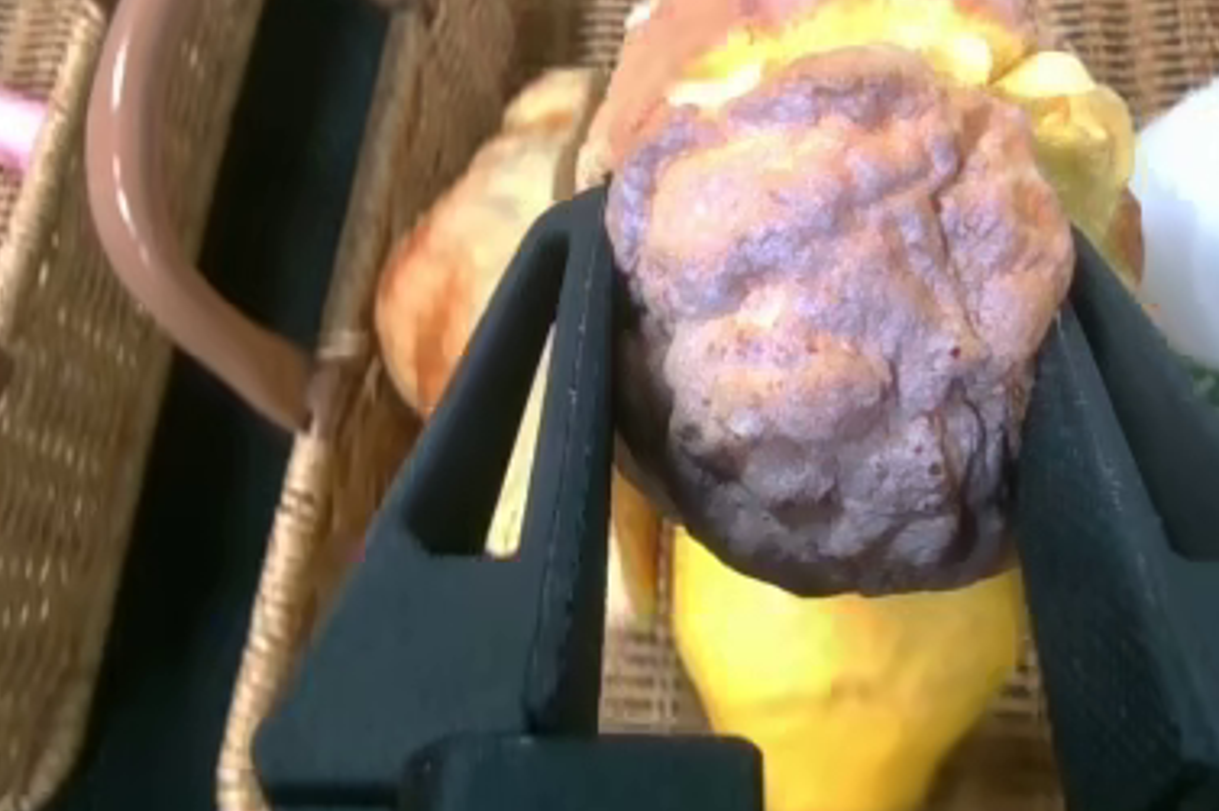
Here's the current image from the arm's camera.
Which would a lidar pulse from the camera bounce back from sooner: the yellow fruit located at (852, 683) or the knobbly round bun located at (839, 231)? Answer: The knobbly round bun.
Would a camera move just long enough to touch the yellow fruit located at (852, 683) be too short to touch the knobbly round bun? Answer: No.
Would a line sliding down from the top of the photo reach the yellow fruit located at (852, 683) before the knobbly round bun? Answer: No.
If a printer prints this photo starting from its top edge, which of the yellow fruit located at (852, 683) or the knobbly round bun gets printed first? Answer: The knobbly round bun.
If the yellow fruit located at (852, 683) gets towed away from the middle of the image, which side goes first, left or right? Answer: Right.
